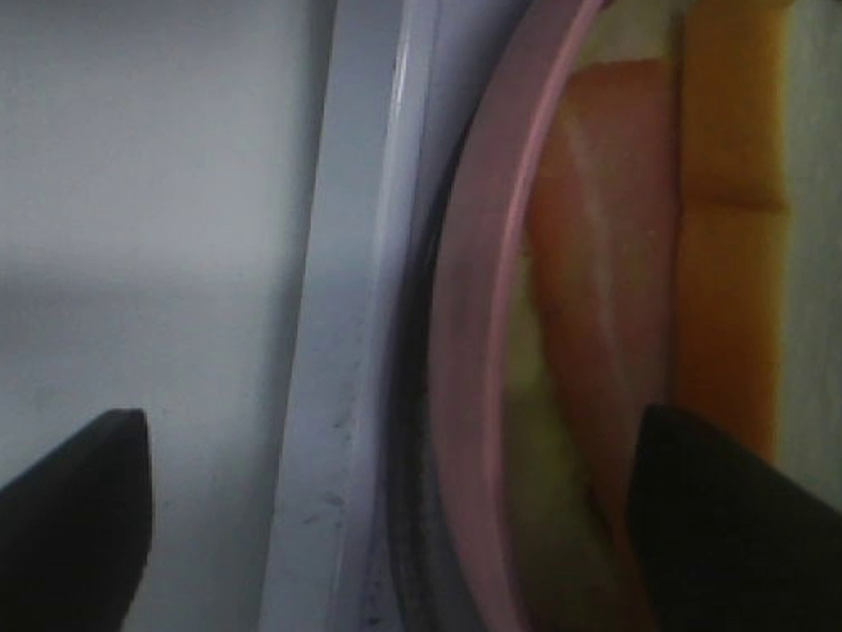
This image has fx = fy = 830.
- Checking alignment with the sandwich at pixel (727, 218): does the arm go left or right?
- In the photo, the sandwich at pixel (727, 218) is found to the right of the gripper.
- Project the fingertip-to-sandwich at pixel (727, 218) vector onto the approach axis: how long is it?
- The remaining forward travel before the fingers are even with the sandwich at pixel (727, 218) is 4.8 cm.
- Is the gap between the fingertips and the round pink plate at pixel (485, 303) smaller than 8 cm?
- Yes.
